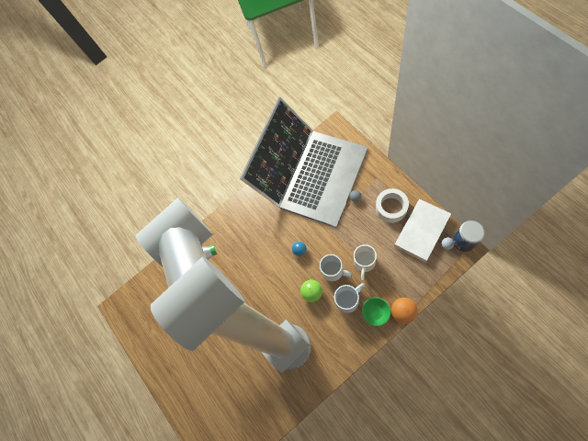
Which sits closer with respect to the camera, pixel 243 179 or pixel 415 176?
pixel 243 179

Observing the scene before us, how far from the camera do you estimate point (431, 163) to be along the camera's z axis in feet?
6.832

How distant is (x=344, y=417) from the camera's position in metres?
2.097

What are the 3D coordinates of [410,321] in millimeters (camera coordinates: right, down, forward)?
(357, 309, 1275)

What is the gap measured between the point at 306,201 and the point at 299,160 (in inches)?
6.61

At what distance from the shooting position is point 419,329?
2.180 meters

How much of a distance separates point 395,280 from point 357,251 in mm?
157

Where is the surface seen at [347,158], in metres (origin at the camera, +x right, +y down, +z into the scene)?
(0.198, -0.229, 1.529)

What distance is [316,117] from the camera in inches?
105.87

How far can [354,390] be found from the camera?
2.130 meters

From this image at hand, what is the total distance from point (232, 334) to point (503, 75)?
1.140 m

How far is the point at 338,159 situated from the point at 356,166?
7.1cm

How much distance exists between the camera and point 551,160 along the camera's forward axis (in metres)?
1.379

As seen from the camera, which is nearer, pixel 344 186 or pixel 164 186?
pixel 344 186

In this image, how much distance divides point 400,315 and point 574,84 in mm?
800

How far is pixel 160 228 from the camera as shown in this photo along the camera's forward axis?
82.2 cm

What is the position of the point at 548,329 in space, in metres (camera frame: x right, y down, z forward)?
(1.285, 0.549, 2.089)

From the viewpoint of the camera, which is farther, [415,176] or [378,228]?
[415,176]

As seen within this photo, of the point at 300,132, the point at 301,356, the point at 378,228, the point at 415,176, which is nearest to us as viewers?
the point at 301,356

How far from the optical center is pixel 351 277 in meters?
1.399

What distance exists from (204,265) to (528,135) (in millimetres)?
1227

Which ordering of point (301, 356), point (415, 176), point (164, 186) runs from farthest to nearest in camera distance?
1. point (164, 186)
2. point (415, 176)
3. point (301, 356)

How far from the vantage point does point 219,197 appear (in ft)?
8.542
